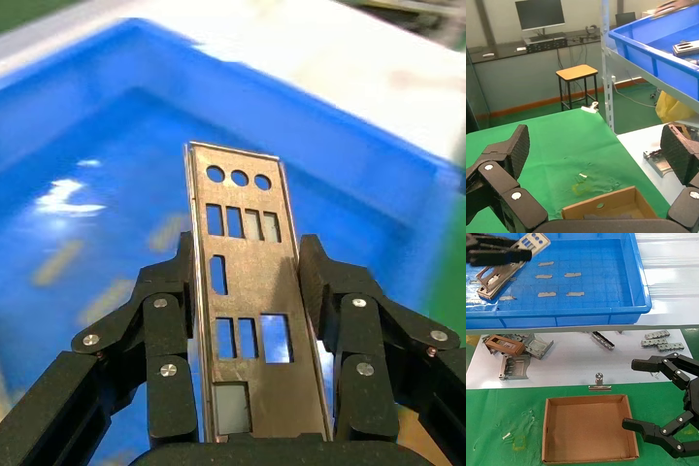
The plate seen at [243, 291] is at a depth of 15.2 cm.
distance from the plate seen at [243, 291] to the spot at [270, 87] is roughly 28.9 cm
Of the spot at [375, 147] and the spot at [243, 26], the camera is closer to the spot at [375, 147].
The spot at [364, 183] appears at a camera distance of 40.5 cm.
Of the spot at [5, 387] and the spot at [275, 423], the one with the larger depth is the spot at [5, 387].
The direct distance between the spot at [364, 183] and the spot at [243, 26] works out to 34.0 cm.
